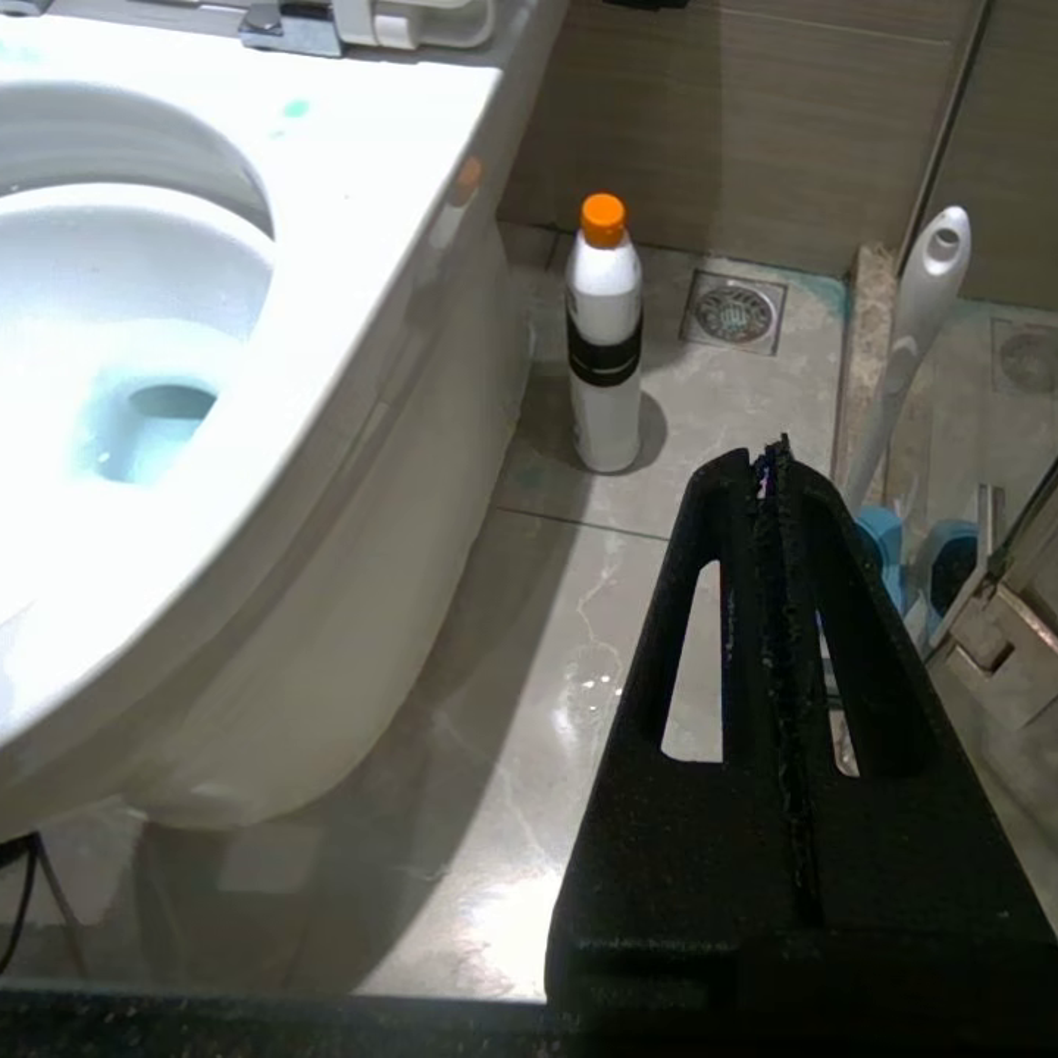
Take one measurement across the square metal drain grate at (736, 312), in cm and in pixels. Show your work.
Actual span ≈ 9.8 cm
Endpoints: (686, 304), (779, 320)
Apparent span = √((779 − 686)² + (320 − 304)²) = 94 px
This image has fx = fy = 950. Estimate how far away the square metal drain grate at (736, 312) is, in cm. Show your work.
Depth = focal length × actual span ÷ apparent span = 950 × 9.8 ÷ 94 = 99.0 cm
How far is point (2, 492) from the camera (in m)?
0.55
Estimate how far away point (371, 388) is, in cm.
45.0
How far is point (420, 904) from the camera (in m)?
0.69
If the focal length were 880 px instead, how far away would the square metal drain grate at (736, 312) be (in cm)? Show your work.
Depth = focal length × actual span ÷ apparent span = 880 × 9.8 ÷ 94 = 91.7 cm
